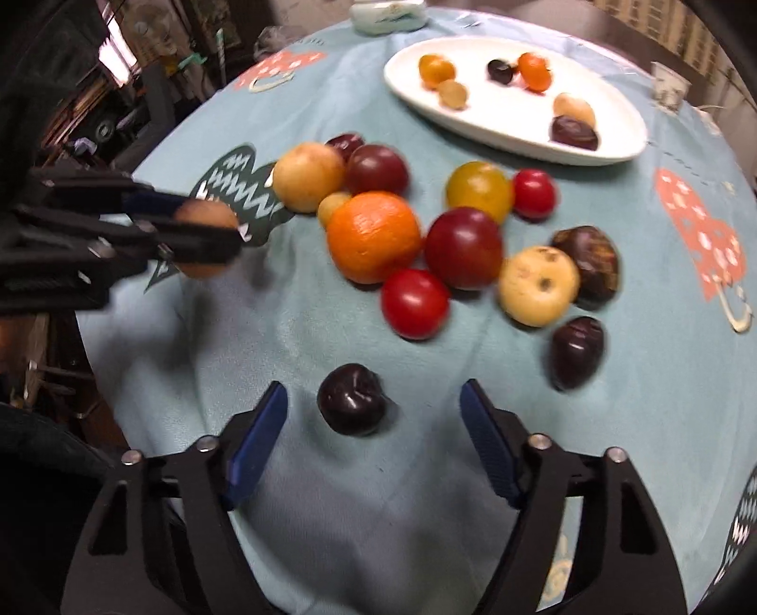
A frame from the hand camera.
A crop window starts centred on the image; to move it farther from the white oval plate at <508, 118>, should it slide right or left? left
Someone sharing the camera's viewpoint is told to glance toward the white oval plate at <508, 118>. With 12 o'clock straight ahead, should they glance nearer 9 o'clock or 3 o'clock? 3 o'clock
